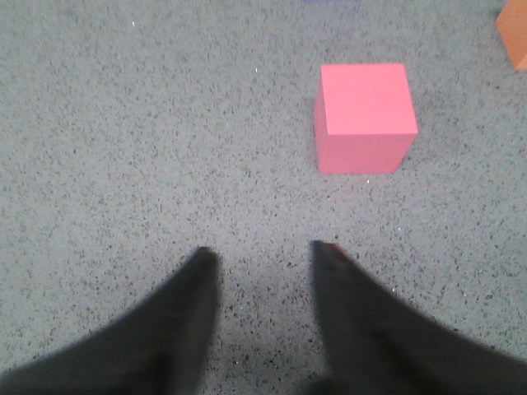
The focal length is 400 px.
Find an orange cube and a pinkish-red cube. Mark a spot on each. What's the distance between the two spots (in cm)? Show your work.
Orange cube: at (511, 22), depth ≈ 36.8 cm
Pinkish-red cube: at (365, 117), depth ≈ 27.4 cm
Offset across the image ≈ 18.5 cm
Depth offset = 36.8 - 27.4 = 9.4 cm
Distance = √(offset across the image² + depth offset²) = √(18.5² + 9.4²) = 20.8 cm
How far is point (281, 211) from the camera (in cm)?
31.0
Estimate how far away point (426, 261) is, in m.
0.292
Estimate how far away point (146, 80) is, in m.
0.369
